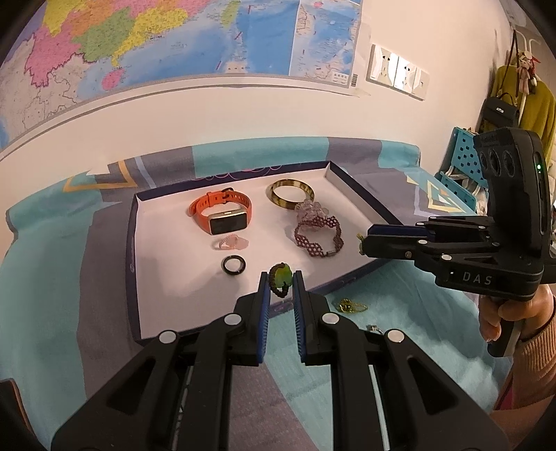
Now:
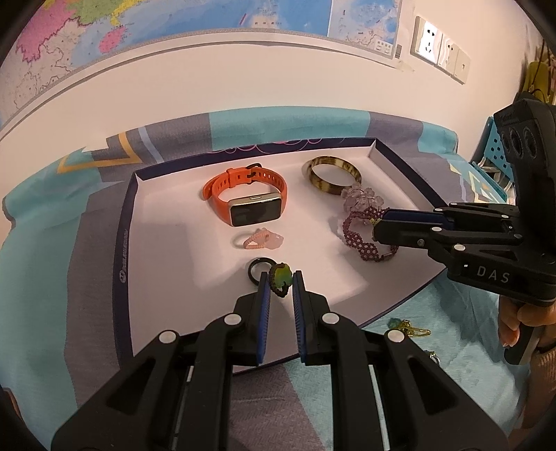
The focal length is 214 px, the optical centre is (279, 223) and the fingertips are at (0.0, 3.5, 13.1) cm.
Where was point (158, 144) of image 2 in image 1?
[152, 171]
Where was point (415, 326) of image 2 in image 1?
[354, 303]
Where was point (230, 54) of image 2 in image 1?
[208, 96]
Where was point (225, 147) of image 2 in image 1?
[205, 175]
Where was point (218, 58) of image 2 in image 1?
[198, 100]
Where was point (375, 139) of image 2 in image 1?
[329, 161]
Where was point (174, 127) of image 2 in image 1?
[165, 157]
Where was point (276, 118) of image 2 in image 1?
[246, 149]
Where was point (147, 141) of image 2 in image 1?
[142, 168]
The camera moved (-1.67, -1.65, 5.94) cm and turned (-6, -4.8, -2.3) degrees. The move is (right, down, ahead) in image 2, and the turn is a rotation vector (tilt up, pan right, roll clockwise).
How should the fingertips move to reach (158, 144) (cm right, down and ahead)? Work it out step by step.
In image 1: (152, 171)
Lens distortion: too large to triangulate
Depth by eye: about 22.3 cm
Right of the camera: about -15.0 cm
Down from the camera: about -9.9 cm
From the fingertips = (right, down, depth) - fingertips = (-15.0, -9.9, 22.3) - (0.0, 3.5, 13.1) = (-15.0, -13.4, 9.2) cm
Between the fingers? no
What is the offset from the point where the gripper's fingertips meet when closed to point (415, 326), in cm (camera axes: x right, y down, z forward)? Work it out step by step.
In image 1: (354, 303)
Lens distortion: too large to triangulate
Depth by eye: about 12.5 cm
Right of the camera: about 10.4 cm
Down from the camera: about 7.9 cm
From the fingertips = (right, down, depth) - fingertips = (10.4, 7.9, 12.5) - (0.0, 3.5, 13.1) = (10.4, 4.4, -0.6) cm
Between the fingers? no
